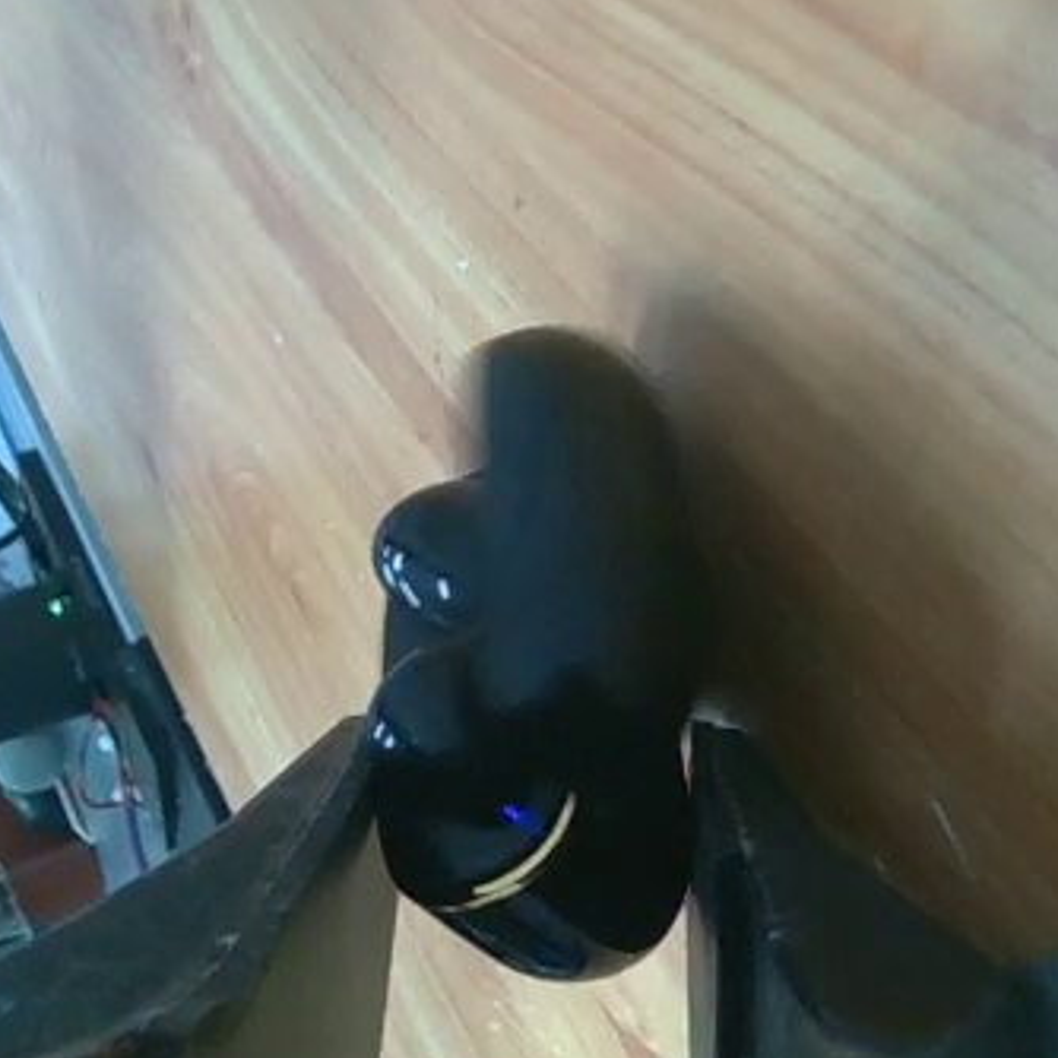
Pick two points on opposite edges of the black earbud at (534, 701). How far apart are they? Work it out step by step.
Actual span ≈ 6.0 cm
Edges: (525, 969), (547, 330)
Span in pixels = √((547 - 525)² + (969 - 330)²) = 639 px
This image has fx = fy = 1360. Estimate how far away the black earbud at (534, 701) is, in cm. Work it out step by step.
Depth = focal length × actual span / span in pixels = 1360 × 6.0 / 639 = 12.8 cm
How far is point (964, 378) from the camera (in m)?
0.104
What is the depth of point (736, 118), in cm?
11.9
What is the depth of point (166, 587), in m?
0.436
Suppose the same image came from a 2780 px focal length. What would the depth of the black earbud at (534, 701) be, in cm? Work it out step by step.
Depth = focal length × actual span / span in pixels = 2780 × 6.0 / 639 = 26.1 cm
